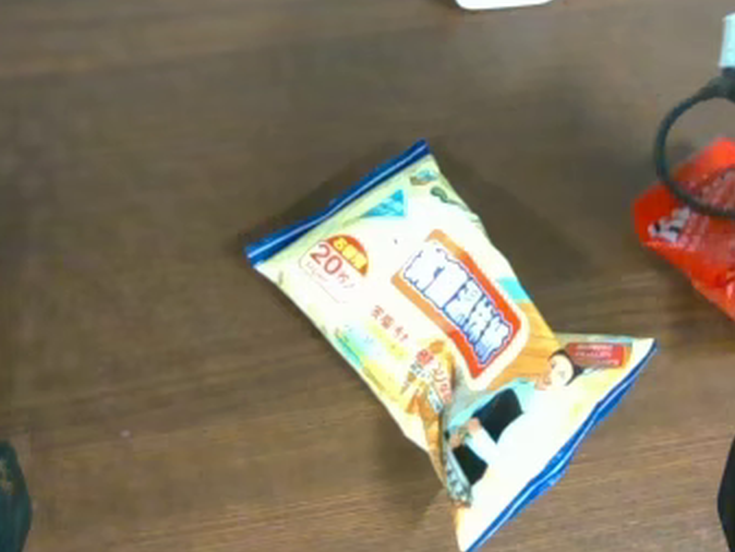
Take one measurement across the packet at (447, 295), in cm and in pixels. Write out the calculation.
Physical size ≈ 19.3 cm
Edges: (364, 181), (568, 460)
Size in the image = √((568 - 364)² + (460 - 181)²) = 346 px
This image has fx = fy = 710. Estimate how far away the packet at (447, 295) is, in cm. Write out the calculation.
Depth = focal length · physical size / size in the image = 710 · 19.3 / 346 = 39.6 cm
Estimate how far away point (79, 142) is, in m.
0.490
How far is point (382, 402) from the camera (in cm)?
40.8
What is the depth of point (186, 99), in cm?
51.2
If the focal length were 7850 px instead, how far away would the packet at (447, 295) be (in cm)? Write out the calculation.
Depth = focal length · physical size / size in the image = 7850 · 19.3 / 346 = 437.9 cm
